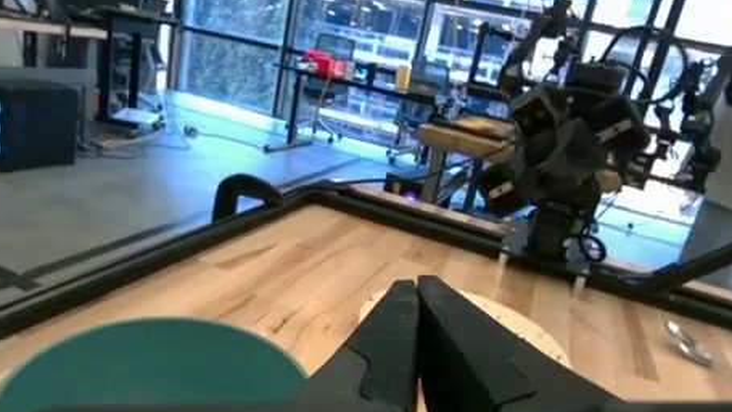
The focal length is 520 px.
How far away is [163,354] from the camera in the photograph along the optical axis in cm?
31.2

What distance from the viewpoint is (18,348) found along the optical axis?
36.9 centimetres

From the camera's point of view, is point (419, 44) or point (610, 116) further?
point (419, 44)

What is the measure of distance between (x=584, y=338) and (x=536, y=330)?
0.219ft

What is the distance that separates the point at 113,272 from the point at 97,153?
12.350 feet

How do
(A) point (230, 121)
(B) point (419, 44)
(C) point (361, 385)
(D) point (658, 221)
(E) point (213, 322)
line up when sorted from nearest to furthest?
(C) point (361, 385), (E) point (213, 322), (D) point (658, 221), (B) point (419, 44), (A) point (230, 121)

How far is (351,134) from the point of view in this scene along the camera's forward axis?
4.717m

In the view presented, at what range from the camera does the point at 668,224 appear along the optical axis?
411.5 cm

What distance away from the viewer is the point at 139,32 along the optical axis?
13.325ft

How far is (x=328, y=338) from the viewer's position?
0.468 metres

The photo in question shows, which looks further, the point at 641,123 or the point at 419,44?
the point at 419,44

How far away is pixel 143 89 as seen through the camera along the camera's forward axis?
4.625 m

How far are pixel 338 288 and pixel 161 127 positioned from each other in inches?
167.86

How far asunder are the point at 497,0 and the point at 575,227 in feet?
13.281

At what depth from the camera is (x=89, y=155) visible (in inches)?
146.19

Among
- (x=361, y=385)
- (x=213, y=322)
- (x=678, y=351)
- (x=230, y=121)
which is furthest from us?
(x=230, y=121)

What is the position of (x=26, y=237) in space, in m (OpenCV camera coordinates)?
(-1.555, 0.144, 2.365)

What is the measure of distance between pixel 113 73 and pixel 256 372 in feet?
14.547

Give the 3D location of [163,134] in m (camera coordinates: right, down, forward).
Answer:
(-1.770, -0.624, 4.542)

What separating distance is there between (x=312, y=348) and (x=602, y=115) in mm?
378

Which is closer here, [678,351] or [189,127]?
[678,351]

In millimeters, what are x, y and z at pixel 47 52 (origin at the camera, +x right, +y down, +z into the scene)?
(-2218, -1069, 3602)

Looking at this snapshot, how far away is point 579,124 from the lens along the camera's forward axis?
535 millimetres
